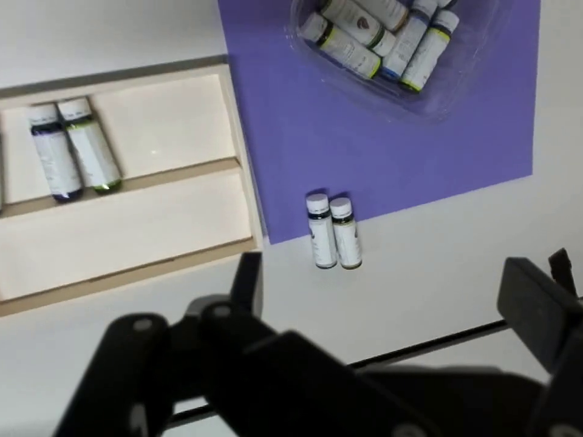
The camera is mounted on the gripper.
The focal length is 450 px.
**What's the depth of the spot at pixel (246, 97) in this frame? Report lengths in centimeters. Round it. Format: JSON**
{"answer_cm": 41}

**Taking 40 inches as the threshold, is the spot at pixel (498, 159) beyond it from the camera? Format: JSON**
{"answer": false}

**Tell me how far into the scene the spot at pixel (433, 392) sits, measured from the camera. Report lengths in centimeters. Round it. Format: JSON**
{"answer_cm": 9}

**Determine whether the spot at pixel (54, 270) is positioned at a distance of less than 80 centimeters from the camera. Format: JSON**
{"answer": true}

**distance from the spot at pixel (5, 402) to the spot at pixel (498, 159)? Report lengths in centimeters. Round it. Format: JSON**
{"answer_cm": 59}

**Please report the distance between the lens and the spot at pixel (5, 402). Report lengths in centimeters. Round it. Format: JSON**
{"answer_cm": 45}

